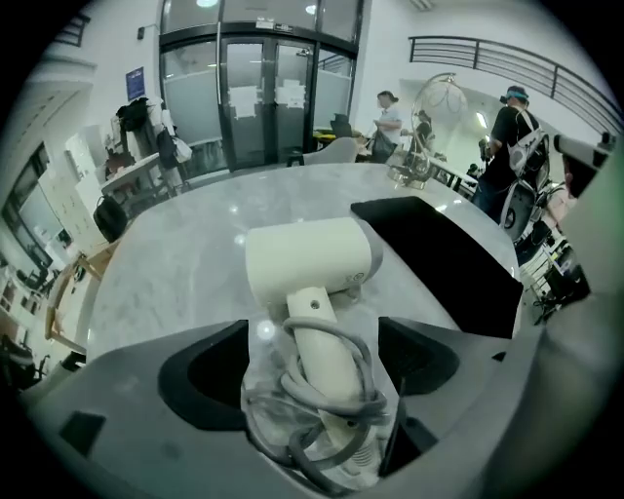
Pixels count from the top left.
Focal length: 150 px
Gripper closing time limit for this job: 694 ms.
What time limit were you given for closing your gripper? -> 694 ms
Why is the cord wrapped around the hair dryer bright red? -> It isn't red; the cord is grey.
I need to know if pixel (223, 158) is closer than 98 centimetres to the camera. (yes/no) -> no
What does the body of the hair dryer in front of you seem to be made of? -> It seems to be made of hard plastic.
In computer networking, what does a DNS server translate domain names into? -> IP addresses
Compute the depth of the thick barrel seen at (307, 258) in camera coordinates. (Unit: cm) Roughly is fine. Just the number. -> 11
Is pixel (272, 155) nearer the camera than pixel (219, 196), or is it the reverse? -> pixel (219, 196)
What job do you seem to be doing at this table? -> Picking up or placing a hair dryer
